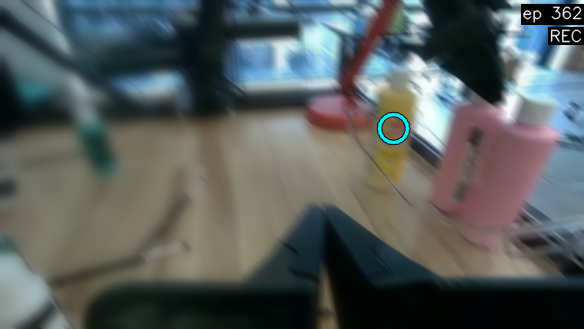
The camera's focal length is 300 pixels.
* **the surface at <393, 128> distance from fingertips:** 28.9 cm
